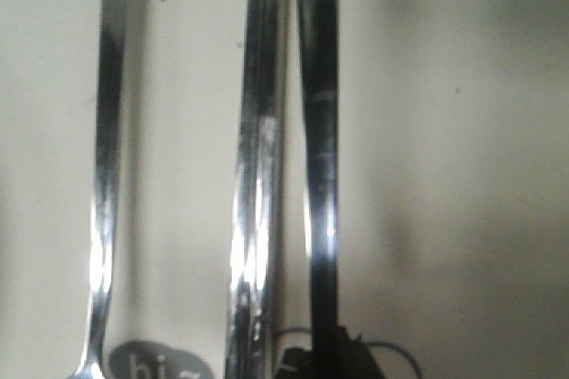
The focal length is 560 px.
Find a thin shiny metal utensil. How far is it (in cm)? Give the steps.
Location: (249, 339)
Opposite edges: (234, 209), (277, 211)
Span in pixels = √((277 − 234)² + (211 − 209)²) = 43 px
True span ≈ 1.2 cm
Distance = focal length × true span ÷ span in pixels = 560 × 1.2 ÷ 43 = 15.6 cm
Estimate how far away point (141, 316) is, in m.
0.158
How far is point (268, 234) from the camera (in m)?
0.147
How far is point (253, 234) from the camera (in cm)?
14.8
